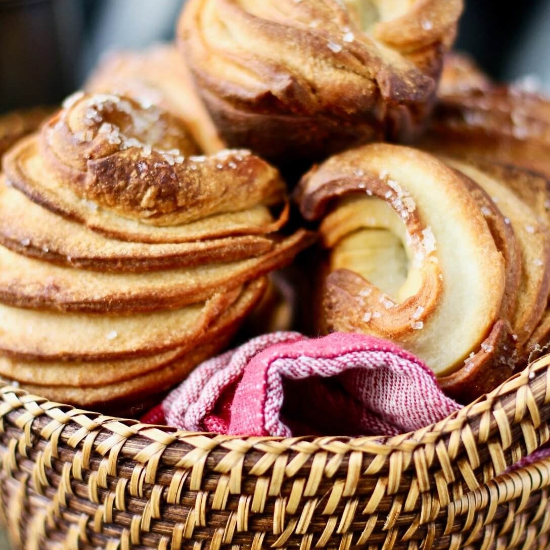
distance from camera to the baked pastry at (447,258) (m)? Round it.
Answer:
0.36 metres
